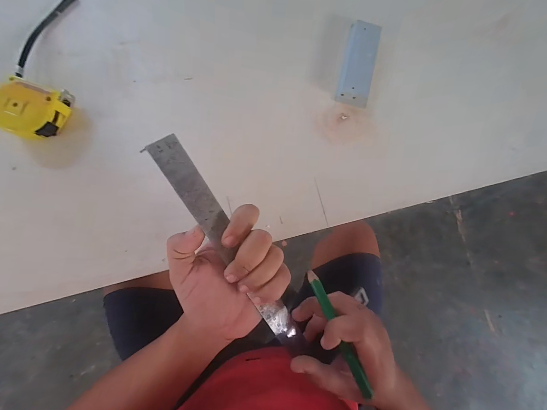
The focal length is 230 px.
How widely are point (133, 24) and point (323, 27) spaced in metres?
0.268

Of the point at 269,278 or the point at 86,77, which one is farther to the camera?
the point at 86,77

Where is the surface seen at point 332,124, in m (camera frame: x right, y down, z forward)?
(0.083, -0.114, 0.324)

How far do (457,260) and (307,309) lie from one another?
38.39 inches

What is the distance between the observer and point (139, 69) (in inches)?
12.23

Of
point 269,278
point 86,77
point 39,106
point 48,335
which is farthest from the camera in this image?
point 48,335

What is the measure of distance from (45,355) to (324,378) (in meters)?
1.034

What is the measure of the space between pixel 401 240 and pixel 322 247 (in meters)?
0.517

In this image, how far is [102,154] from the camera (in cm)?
30.5

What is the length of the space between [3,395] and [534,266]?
1990 mm

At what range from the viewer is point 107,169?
304 millimetres

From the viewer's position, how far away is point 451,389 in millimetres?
840

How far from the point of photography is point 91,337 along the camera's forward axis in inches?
30.78

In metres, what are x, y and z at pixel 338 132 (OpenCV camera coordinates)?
(0.091, -0.101, 0.321)

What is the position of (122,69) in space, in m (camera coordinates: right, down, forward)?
(-0.201, -0.180, 0.305)

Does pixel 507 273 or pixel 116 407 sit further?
pixel 507 273

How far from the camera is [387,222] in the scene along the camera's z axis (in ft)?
2.891

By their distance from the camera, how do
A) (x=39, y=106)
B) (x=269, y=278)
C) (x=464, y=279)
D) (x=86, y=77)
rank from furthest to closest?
(x=464, y=279), (x=86, y=77), (x=39, y=106), (x=269, y=278)

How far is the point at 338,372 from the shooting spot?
24.2 centimetres

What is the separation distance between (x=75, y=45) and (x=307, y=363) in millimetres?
478

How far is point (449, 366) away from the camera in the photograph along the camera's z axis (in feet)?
2.792

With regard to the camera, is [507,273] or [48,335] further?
[507,273]

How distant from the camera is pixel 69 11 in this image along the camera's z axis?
31.1 cm
